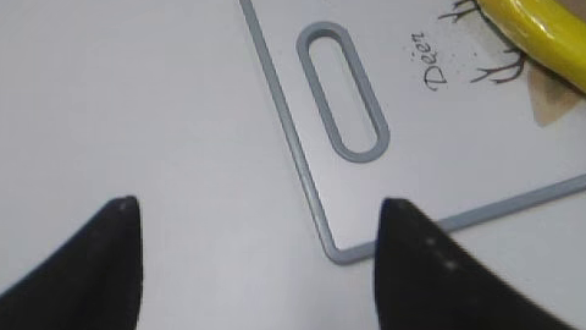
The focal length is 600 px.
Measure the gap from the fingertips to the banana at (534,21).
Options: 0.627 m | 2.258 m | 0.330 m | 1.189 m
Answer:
0.330 m
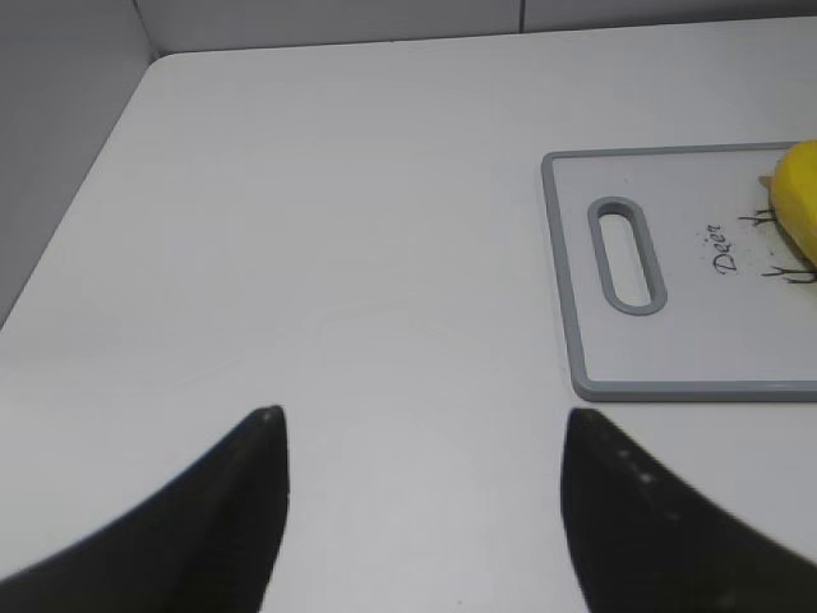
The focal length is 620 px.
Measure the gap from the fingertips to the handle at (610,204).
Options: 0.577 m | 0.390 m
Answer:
0.390 m
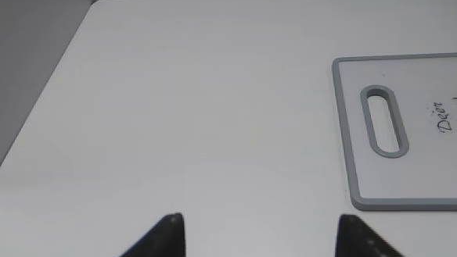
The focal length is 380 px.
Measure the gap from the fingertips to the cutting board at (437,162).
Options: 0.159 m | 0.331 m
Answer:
0.331 m
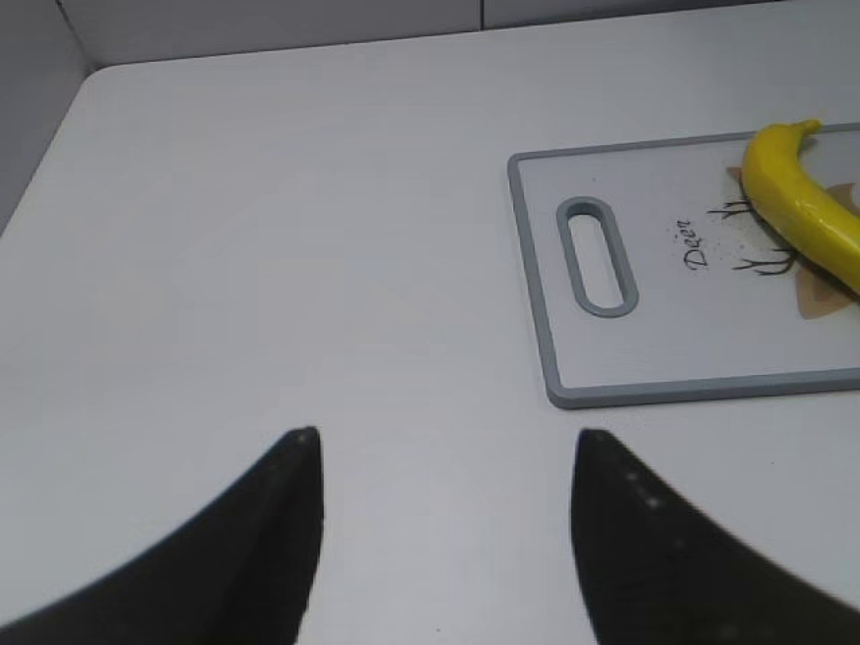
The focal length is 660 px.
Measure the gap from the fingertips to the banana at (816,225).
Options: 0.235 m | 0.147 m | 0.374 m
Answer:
0.374 m
